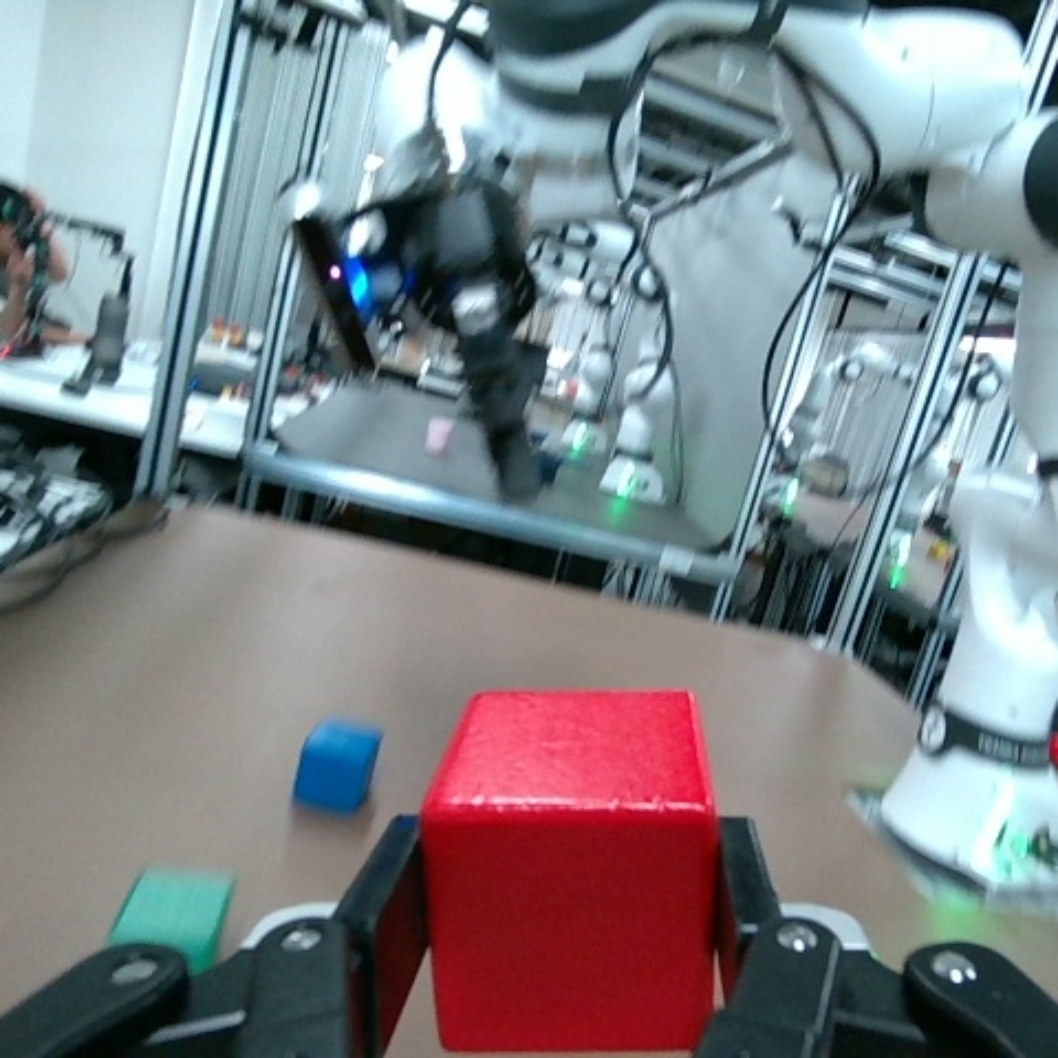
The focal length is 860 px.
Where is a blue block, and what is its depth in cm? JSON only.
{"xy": [340, 750], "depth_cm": 64.9}
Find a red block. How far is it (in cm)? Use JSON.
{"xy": [569, 832], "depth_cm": 13.8}
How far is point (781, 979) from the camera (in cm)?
10.5
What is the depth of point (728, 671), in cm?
125.9
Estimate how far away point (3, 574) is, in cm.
88.7
